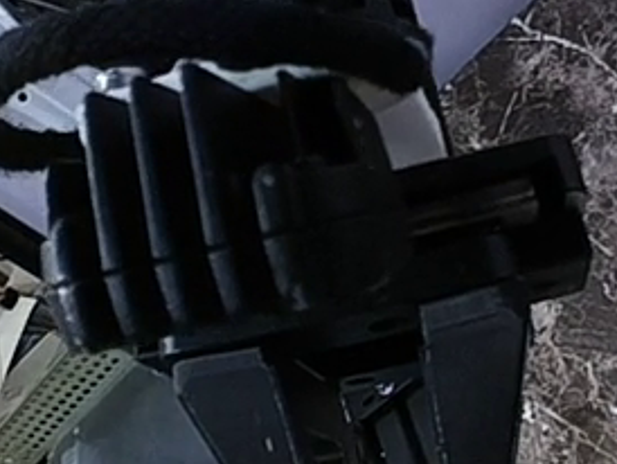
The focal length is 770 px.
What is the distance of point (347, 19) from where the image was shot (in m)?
0.080

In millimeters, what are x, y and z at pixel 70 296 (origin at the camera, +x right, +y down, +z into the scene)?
(-22, 6, 69)

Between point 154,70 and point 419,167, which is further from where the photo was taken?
point 419,167

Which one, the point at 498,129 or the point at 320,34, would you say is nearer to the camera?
the point at 320,34

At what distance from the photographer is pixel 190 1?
7.1 centimetres

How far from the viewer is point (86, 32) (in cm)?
7.0

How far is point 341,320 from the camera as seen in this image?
0.468ft

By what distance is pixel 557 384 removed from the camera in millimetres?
421

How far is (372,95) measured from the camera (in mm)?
91

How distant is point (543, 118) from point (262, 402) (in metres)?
0.462

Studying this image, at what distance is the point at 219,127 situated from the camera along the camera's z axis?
68mm

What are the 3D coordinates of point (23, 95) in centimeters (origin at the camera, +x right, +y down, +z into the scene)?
(-3.0, -1.4, 7.7)

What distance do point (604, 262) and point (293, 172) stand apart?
16.31 inches

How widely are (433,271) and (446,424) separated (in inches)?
1.10

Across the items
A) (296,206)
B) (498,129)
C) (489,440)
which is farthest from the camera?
(498,129)

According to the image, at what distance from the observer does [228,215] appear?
0.067 m

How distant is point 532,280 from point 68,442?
0.819m

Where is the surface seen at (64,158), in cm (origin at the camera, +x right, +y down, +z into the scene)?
(-2.6, -0.7, 7.9)

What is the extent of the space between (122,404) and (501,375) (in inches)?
29.05

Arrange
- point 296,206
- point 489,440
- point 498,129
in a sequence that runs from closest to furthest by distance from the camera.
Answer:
1. point 296,206
2. point 489,440
3. point 498,129

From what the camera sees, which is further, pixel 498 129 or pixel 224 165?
pixel 498 129

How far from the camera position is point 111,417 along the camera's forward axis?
2.675 feet

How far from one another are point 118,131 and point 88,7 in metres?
0.013
